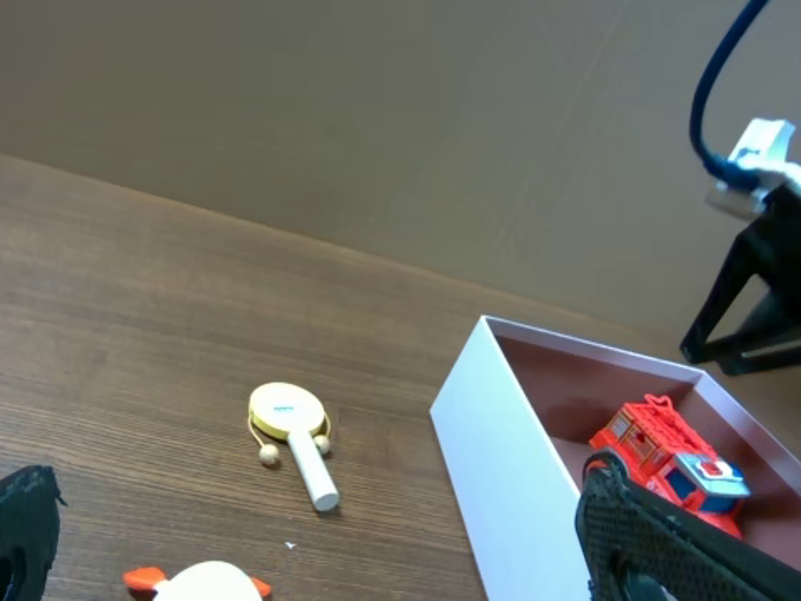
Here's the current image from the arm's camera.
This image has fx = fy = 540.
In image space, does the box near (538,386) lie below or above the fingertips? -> above
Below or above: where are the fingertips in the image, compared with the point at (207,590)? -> above
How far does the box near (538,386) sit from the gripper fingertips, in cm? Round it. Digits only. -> 34
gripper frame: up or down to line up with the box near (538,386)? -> down
